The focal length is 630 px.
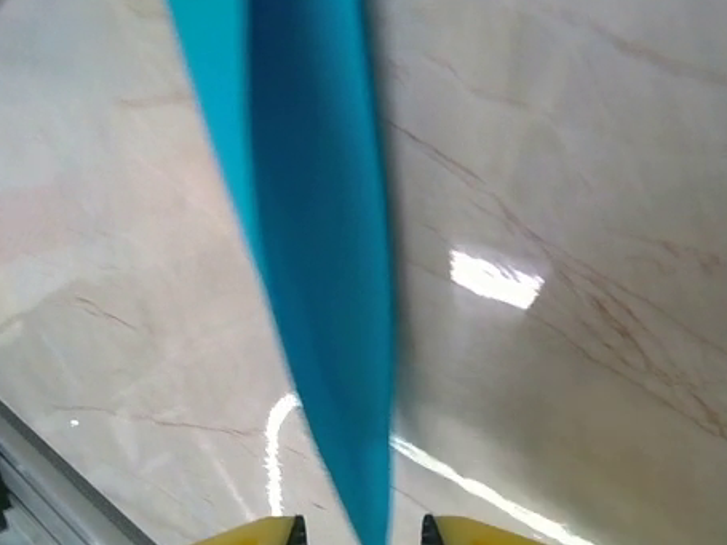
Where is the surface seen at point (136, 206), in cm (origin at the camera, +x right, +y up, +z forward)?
(-5.5, 1.6, 15.1)

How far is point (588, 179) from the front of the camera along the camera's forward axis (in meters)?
0.078

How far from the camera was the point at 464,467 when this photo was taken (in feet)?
0.350

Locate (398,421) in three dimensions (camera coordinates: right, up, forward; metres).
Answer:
(0.006, -0.027, 0.114)

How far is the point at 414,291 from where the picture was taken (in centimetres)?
10.2

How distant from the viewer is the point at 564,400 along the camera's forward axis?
0.294 feet

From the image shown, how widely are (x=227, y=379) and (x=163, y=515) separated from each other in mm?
86

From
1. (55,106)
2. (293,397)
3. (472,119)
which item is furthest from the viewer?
(55,106)

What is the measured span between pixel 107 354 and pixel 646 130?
0.554ft

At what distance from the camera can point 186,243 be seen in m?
0.142

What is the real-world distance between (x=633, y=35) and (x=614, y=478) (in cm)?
5.8

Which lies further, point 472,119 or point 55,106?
point 55,106

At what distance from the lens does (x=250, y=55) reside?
9.3cm

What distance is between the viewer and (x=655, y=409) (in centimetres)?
8.1

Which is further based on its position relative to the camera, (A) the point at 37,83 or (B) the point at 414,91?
(A) the point at 37,83

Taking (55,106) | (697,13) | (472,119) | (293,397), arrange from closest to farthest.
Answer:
1. (697,13)
2. (472,119)
3. (293,397)
4. (55,106)

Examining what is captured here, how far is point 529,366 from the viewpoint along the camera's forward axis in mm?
92

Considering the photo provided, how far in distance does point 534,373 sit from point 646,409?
16 mm

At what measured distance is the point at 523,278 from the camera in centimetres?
8.8

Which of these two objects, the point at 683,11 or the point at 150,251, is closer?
the point at 683,11

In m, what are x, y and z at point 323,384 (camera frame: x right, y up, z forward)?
(-0.007, -0.019, 0.104)

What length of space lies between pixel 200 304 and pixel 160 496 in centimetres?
9.2
